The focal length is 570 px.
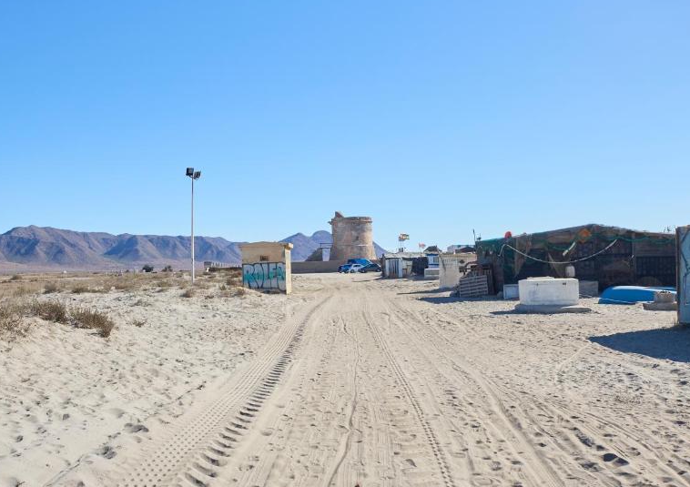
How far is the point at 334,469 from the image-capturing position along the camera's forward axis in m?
5.05

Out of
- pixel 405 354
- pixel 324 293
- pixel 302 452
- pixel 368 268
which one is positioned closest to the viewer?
pixel 302 452

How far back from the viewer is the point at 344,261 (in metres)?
78.2

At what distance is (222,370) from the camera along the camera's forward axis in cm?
974

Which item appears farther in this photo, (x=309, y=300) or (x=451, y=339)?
(x=309, y=300)

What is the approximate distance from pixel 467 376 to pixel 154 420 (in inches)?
185

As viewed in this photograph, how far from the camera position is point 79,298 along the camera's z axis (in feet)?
68.0

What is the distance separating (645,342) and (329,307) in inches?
505

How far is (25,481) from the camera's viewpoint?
470 centimetres

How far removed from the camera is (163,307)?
1754 cm

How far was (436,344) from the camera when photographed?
12.4m

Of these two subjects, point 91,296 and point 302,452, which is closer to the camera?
point 302,452

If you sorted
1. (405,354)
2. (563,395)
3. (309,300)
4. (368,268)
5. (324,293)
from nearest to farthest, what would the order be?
(563,395) < (405,354) < (309,300) < (324,293) < (368,268)

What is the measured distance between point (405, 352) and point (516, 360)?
2154mm

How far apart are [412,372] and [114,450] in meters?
5.03

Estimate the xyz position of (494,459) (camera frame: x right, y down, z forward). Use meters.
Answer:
(1.36, 1.96, 5.23)

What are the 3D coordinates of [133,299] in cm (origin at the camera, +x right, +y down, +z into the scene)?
(-761, 200, 2046)

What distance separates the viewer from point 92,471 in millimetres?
4918

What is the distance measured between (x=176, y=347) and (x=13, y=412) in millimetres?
5228

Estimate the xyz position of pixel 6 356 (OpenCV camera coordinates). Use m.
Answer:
(-4.94, 1.65, 8.29)

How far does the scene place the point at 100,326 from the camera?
11.3 m

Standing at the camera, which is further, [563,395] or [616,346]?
[616,346]

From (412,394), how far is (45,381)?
16.3ft
